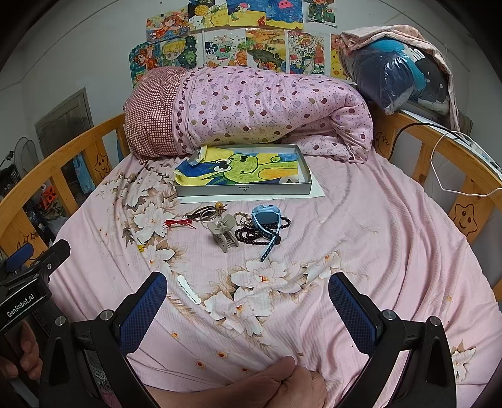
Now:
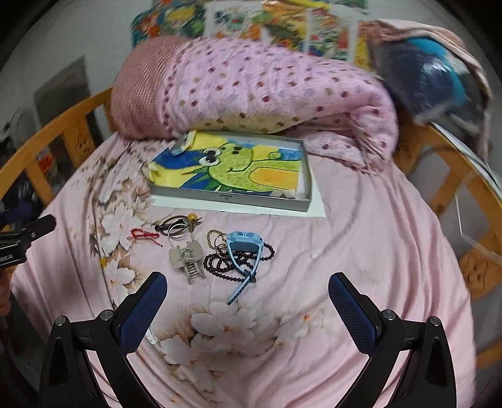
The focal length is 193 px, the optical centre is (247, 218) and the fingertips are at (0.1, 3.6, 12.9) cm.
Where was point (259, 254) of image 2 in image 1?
[279, 223]
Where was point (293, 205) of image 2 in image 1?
[298, 189]
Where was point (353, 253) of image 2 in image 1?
[352, 216]
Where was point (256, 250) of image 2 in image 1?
[276, 220]
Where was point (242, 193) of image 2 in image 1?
[257, 183]
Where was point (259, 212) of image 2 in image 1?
[272, 198]
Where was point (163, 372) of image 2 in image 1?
[210, 327]
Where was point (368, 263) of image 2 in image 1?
[366, 222]
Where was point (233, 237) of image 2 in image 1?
[257, 210]
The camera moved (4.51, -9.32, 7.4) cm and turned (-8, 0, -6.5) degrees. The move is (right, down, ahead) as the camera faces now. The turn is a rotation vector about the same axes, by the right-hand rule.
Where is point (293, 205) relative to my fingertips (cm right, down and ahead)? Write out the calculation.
In image 1: (298, 189)
Lens distortion: small
Without the rotation = (298, 189) rotated by (8, 0, 6.5) degrees = (304, 167)
Parallax in y = 167 - 205 = -38 px
Pixels from centre = 167 - 218 = -51 px
Depth = (focal length * move down - pixels from centre * move ahead) / parallax = (193 * (-9.32) - (-51) * 7.4) / (-38) = (-1798.76 - (-377.4)) / (-38) = -1421.36 / (-38) = 37.4 cm
Right of the camera ~ 9.1 cm
Down from the camera ~ -2.6 cm
Offset = (right, down, depth) - fingertips = (9.1, -2.6, 37.4) - (0.1, 3.6, 12.9) = (9.0, -6.2, 24.5) cm
Between the fingers? no
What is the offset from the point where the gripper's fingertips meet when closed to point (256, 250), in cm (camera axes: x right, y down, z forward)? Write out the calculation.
In image 1: (276, 220)
Lens distortion: small
Without the rotation = (276, 220) rotated by (8, 0, 6.5) degrees = (277, 196)
Parallax in y = 196 - 250 = -54 px
Pixels from centre = 196 - 218 = -22 px
Depth = (focal length * move down - pixels from centre * move ahead) / parallax = (193 * (-9.32) - (-22) * 7.4) / (-54) = (-1798.76 - (-162.8)) / (-54) = -1635.96 / (-54) = 30.3 cm
Right of the camera = (x - centre x) * depth / focal length = (256 - 247) * 30.3 / 193 = 1.4 cm
Down from the camera = (y - centre y) * depth / focal length = (250 - 218) * 30.3 / 193 = 5.0 cm
Offset = (right, down, depth) - fingertips = (1.4, 5.0, 30.3) - (0.1, 3.6, 12.9) = (1.3, 1.4, 17.4) cm
Between the fingers? no
